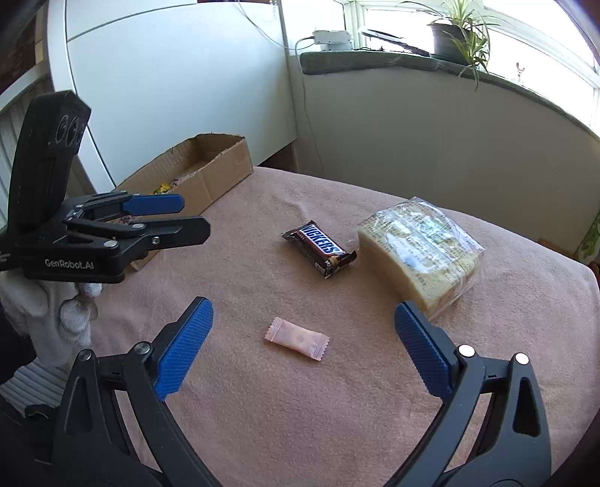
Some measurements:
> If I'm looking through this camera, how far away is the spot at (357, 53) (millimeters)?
Around 473mm.
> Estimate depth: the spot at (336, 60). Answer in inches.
Around 20.3in.
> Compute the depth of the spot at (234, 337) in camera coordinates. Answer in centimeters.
Around 17.5cm.
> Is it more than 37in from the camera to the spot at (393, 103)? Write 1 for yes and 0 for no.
0
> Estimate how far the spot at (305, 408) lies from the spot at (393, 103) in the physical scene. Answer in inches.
Around 26.2in.
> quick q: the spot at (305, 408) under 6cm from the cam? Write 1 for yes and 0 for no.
0
